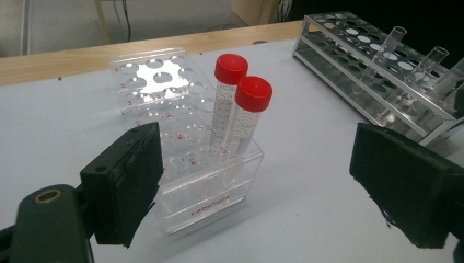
toward the red cap @ (231, 70), the camera-relative depth direction for the metal rack @ (338, 43): closer
For the red cap @ (231, 70) to get to the metal rack @ (338, 43), it must be dragged across the image to the right.
